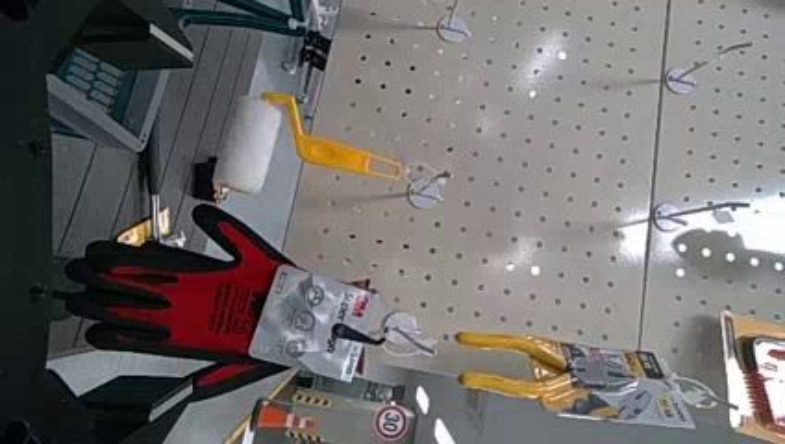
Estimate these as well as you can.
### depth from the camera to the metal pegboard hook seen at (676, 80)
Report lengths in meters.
0.482

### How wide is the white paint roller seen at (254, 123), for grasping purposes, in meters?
0.042

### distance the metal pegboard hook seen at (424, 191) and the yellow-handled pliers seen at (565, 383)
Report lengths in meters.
0.227

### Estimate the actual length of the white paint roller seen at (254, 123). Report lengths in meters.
0.081

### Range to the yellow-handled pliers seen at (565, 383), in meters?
0.327

